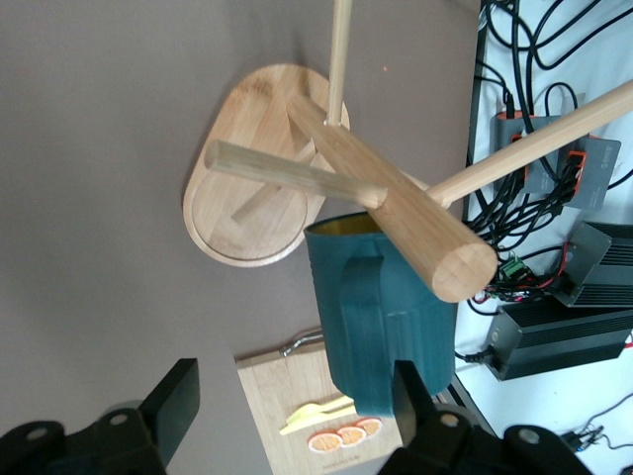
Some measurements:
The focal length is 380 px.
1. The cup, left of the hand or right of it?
Right
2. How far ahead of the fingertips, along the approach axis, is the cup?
0.5 in
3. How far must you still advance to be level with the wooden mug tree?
8.6 in
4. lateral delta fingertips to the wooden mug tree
1.4 in to the left
